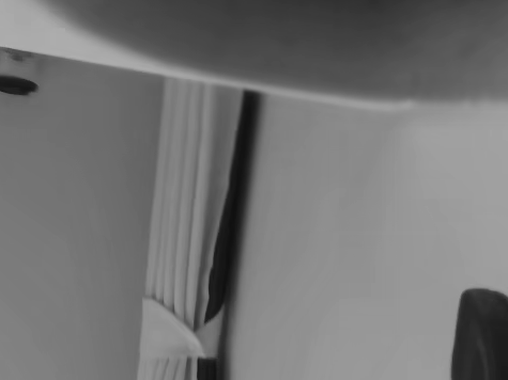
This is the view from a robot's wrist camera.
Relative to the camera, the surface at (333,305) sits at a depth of twenty-nine inches.
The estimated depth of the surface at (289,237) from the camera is thirty-six inches.
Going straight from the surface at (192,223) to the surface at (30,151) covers fourteen inches.
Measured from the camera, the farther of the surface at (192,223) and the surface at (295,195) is the surface at (192,223).
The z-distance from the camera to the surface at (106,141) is fifty-three inches.
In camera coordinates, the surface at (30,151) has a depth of fifty-two inches.
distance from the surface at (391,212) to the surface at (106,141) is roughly thirty-four inches
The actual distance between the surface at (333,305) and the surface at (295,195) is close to eight inches.
